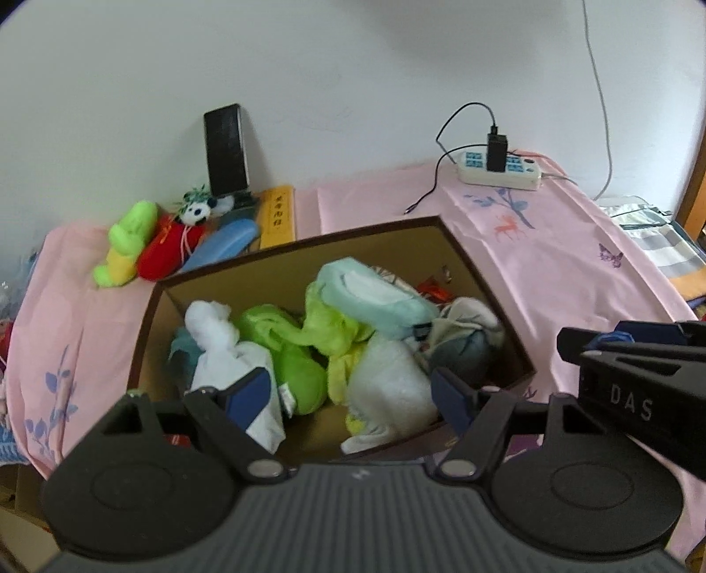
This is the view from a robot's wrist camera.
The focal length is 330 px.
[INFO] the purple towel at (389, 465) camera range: not found
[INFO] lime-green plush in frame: Y
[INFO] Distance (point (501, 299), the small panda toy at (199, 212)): 0.484 meters
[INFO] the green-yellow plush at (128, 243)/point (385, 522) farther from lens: the green-yellow plush at (128, 243)
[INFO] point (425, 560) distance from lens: 0.037 meters
